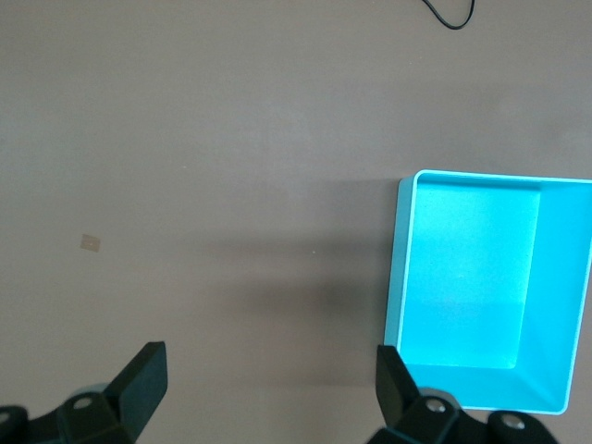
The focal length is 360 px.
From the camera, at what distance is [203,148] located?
0.54 meters

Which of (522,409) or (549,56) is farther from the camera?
(549,56)

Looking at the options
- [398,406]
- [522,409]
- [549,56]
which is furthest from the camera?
[549,56]

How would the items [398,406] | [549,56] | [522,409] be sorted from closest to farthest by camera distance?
1. [398,406]
2. [522,409]
3. [549,56]

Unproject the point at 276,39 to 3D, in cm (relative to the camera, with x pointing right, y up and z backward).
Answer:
(-3.3, 27.1, -52.4)

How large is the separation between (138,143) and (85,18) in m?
0.19

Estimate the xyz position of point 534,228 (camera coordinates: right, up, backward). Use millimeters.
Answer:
(369, -7, -555)

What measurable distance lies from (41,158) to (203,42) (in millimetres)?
306

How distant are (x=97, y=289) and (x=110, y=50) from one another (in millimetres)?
367

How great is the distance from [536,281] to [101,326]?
2.261ft

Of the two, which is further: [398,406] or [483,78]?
[483,78]

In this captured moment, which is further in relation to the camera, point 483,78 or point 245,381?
point 245,381

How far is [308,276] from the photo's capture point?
1.848ft

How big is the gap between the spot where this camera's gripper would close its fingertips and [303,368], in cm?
45.2

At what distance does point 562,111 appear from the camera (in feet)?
1.76

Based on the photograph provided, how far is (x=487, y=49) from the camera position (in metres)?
0.53

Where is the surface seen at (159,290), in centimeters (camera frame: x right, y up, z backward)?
(-22.0, -10.7, -56.5)

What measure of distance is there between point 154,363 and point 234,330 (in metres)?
0.45

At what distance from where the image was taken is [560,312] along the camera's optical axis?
0.50 meters

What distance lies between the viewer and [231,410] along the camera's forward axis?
0.59 meters

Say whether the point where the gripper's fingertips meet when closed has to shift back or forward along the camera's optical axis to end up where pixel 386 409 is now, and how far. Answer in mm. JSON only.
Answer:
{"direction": "back", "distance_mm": 34}

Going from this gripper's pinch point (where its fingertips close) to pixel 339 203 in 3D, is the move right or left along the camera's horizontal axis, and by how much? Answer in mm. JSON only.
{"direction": "right", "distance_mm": 75}

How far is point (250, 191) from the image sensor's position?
54.9 cm

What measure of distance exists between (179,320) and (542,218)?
58.7cm

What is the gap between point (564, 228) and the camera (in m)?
0.50

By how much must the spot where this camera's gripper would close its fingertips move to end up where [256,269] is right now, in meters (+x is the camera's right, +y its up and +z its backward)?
(-0.054, -0.013, -0.398)

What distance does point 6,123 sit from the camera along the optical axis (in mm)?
537
